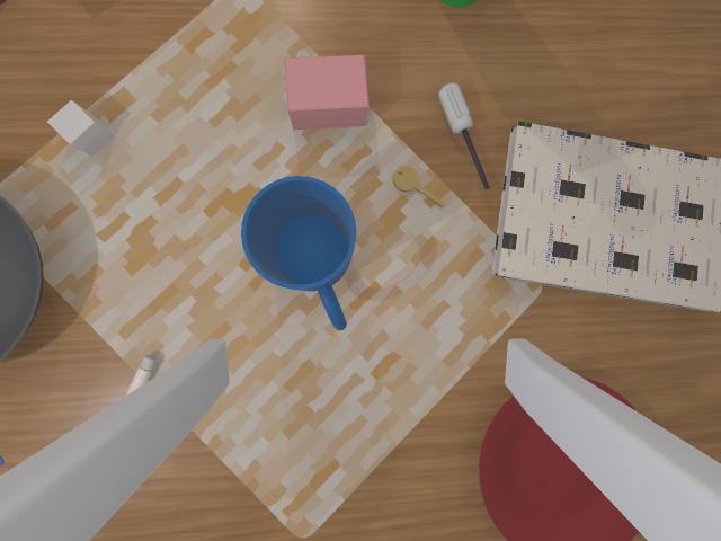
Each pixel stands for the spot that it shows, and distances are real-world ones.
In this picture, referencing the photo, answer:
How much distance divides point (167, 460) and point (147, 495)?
0.112 feet

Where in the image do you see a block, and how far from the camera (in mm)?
(327, 91), 318 mm

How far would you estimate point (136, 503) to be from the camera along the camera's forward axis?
32.3cm

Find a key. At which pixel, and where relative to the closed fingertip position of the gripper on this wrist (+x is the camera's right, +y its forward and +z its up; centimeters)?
[411, 183], offset (4.8, 23.1, 11.5)

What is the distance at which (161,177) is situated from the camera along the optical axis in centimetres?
34.4

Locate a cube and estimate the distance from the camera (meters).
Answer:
(80, 129), 0.315 meters

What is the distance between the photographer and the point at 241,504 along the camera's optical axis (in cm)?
32.8

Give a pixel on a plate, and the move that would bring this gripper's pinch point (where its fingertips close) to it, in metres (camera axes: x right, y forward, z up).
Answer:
[542,485], offset (0.168, 0.219, -0.169)

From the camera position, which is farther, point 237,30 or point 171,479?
point 237,30

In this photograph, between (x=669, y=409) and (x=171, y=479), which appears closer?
(x=171, y=479)

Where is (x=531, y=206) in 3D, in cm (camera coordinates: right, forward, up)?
(16.2, 34.5, 6.0)

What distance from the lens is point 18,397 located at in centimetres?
32.4

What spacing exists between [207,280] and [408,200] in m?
0.205

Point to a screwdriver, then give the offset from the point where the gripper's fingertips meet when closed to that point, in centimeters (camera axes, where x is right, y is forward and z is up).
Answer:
(460,121), offset (9.2, 22.2, 17.1)

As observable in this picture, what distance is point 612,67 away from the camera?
1.236 ft

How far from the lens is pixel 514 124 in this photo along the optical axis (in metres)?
0.367

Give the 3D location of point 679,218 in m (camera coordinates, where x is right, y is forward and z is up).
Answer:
(0.309, 0.353, 0.051)

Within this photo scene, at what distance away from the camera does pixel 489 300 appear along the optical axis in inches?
13.89

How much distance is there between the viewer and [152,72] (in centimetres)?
35.0

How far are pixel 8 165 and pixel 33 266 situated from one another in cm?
10.3

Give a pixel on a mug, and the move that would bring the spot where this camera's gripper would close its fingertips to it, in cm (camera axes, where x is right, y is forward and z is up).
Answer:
(301, 238), offset (-5.8, 22.2, 6.1)

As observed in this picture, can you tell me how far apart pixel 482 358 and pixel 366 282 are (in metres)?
0.133
